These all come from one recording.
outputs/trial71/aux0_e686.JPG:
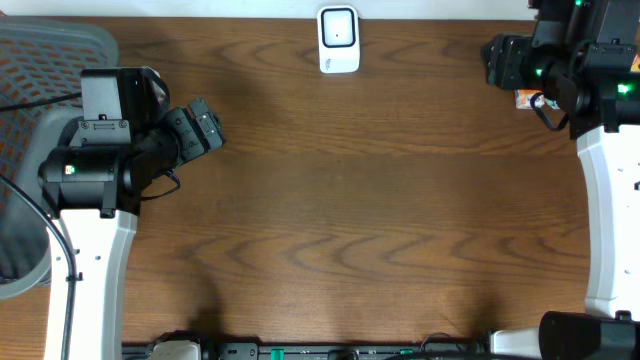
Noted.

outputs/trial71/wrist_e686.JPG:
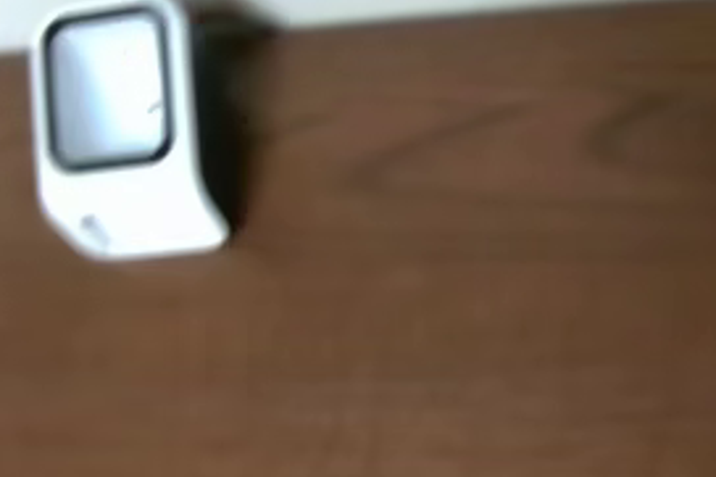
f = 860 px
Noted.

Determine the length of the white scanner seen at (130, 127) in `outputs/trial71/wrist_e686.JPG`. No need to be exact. 5 inches
